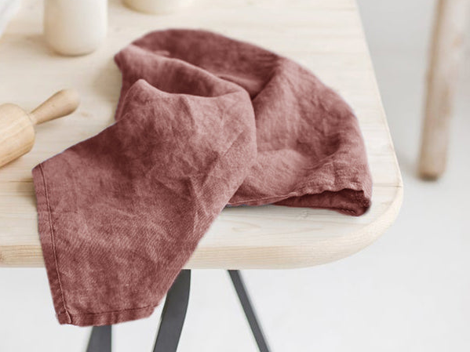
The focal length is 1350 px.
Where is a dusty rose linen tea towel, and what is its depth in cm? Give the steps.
Pixel: (188, 168)
Edges: (45, 260), (320, 81)
Apparent size = √((320 - 45)² + (260 - 81)²) = 328 px
Real size ≈ 31.8 cm
Distance = focal length × real size / apparent size = 1350 × 31.8 / 328 = 130.9 cm
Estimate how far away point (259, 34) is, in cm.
159.1
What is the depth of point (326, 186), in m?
1.268
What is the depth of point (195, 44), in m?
1.536
